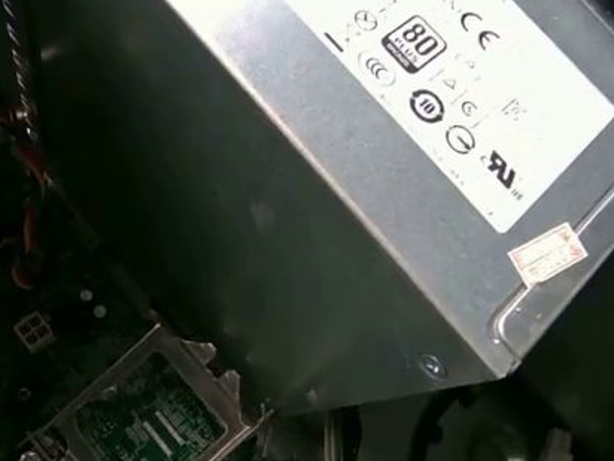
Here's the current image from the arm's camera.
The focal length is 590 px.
Q: How far does the camera sit from point (191, 424)? Write numbers in words.
A: twenty-one centimetres
Q: Checking: how far is point (316, 63) from my camera right now? Write numbers in words.
A: ten centimetres
Q: Distance to point (72, 239) exceeds distance to point (541, 212) by how much? Write numbers in words.
A: eleven centimetres
Q: When you look at this picture and think about how far things are from the camera, which would you say is nearer, point (441, 166) or point (84, 339)?
A: point (441, 166)
Q: is point (371, 419) closer than 10 centimetres to the camera
A: no
Q: Point (541, 212) and point (191, 424): distance? Write numbers in words.
A: fifteen centimetres
